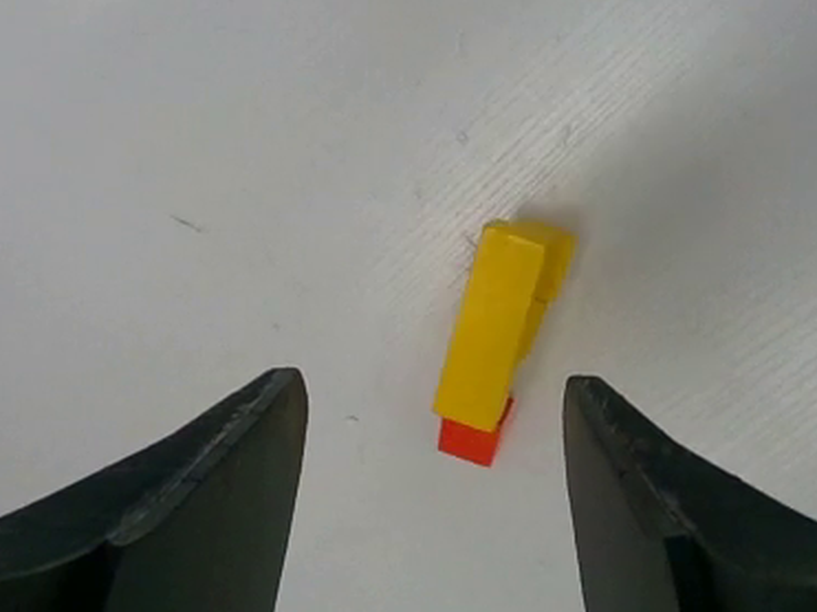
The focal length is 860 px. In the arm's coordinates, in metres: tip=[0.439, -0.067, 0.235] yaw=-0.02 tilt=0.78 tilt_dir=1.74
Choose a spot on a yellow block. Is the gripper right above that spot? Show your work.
Yellow block: pixel (525, 256)
Going straight down, the gripper lands at: (537, 286)
Error right in the image ≈ -0.005 m
Error up in the image ≈ 0.011 m
Image right, in the arm's axes = (cos(yaw), sin(yaw)) = (cos(-0.02), sin(-0.02)) = (1.000, -0.020)
Image up, in the arm's axes = (-sin(yaw), cos(yaw)) = (0.020, 1.000)
Move = error right × image right + error up × image up = -0.005 × (1.000, -0.020) + 0.011 × (0.020, 1.000) = (-0.005, 0.011) m
New position = tip + move = (0.439, -0.067) + (-0.005, 0.011) = (0.434, -0.056) m
Distance to move = √((-0.005)² + 0.011²) = 0.012 m
Lined up (within 0.02 m)? 0.012 < 0.02, so yes
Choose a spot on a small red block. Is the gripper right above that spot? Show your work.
Small red block: pixel (481, 454)
Going straight down, the gripper lands at: (537, 286)
Error right in the image ≈ -0.028 m
Error up in the image ≈ -0.080 m
Image right, in the arm's axes = (cos(yaw), sin(yaw)) = (cos(-0.02), sin(-0.02)) = (1.000, -0.020)
Image up, in the arm's axes = (-sin(yaw), cos(yaw)) = (0.020, 1.000)
Move = error right × image right + error up × image up = -0.028 × (1.000, -0.020) + (-0.080) × (0.020, 1.000) = (-0.030, -0.079) m
New position = tip + move = (0.439, -0.067) + (-0.030, -0.079) = (0.409, -0.146) m
Distance to move = √((-0.030)² + (-0.079)²) = 0.085 m
Lined up (within 0.02 m)? 0.085 ≥ 0.02, so no
